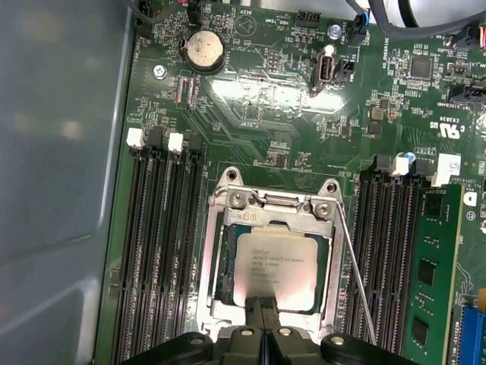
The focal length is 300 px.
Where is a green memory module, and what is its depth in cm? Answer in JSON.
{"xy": [427, 281], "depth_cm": 14.8}
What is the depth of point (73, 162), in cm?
12.5
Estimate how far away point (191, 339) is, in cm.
10.4
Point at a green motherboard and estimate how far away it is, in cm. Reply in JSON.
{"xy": [251, 114], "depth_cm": 16.8}
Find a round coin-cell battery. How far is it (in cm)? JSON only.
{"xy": [206, 50], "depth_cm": 16.1}
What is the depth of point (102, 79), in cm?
14.1
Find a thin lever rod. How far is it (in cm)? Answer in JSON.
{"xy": [359, 282], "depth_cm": 16.4}
